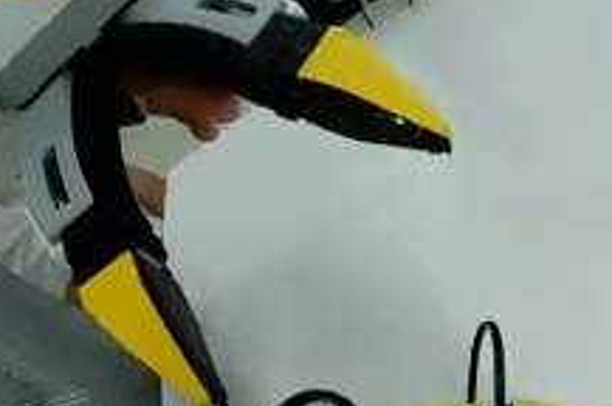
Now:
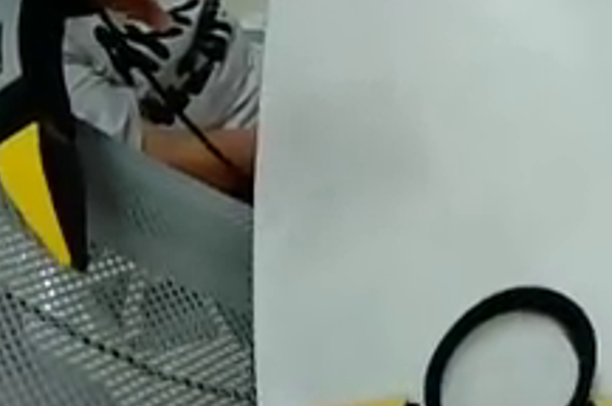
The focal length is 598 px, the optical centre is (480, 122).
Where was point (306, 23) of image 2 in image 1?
[191, 204]
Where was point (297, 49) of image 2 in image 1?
[185, 226]
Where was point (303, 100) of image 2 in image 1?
[189, 267]
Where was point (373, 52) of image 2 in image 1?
[238, 229]
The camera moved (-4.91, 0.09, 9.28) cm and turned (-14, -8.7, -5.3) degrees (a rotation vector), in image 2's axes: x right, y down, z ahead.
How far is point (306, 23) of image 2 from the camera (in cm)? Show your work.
Match in image 1: (191, 204)
Lens distortion: too large to triangulate
Depth by eye ≈ 38.0 cm
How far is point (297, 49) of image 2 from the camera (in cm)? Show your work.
Match in image 1: (185, 226)
Lens distortion: too large to triangulate
Depth by eye ≈ 35.2 cm
